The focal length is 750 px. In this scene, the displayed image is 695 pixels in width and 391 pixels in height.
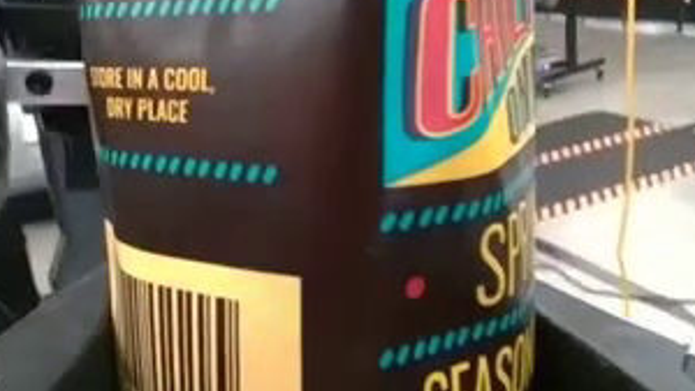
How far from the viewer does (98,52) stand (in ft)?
0.25

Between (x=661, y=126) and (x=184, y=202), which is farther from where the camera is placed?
(x=661, y=126)

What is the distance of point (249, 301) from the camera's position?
75mm

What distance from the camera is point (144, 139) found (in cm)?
7.5

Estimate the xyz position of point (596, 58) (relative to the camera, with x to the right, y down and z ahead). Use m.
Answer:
(1.550, -0.875, 5.000)

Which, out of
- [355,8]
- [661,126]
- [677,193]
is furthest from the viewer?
[661,126]

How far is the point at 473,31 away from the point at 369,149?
0.02m

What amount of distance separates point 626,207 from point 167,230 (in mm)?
2946

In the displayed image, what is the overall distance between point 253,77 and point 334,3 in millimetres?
10

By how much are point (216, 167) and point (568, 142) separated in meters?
3.86

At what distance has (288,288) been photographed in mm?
74

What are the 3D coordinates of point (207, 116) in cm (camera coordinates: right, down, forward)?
(-1.4, -0.8, 7.2)

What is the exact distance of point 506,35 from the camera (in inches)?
3.09

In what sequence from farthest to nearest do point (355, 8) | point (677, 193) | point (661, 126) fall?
1. point (661, 126)
2. point (677, 193)
3. point (355, 8)

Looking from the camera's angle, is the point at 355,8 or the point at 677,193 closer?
the point at 355,8

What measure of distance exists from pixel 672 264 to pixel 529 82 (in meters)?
2.69

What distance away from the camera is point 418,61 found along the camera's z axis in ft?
0.24

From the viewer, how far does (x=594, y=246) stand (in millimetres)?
2694

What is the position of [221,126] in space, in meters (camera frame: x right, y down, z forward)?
(-0.012, -0.007, 0.072)

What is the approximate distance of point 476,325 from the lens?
80 millimetres

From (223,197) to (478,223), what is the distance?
26 mm

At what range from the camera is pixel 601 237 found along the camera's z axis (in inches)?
108.89

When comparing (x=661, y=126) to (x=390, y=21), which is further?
(x=661, y=126)
